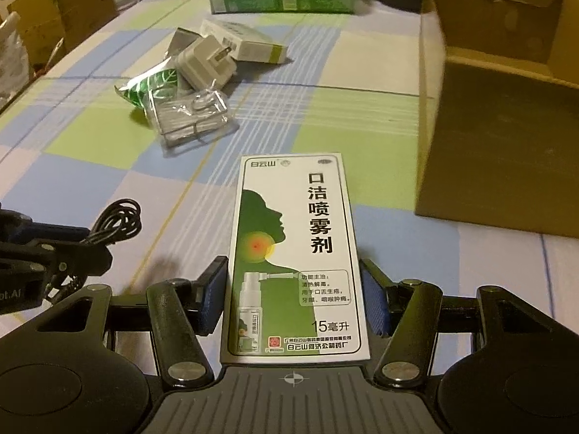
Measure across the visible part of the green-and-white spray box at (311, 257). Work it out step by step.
Actual size ≈ 4.8 cm
Edges: (230, 261), (356, 256)
Size in pixels = √((356 - 230)² + (261 - 256)²) = 126 px
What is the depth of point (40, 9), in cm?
99.0
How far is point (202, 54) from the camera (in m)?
0.387
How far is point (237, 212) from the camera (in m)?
0.155
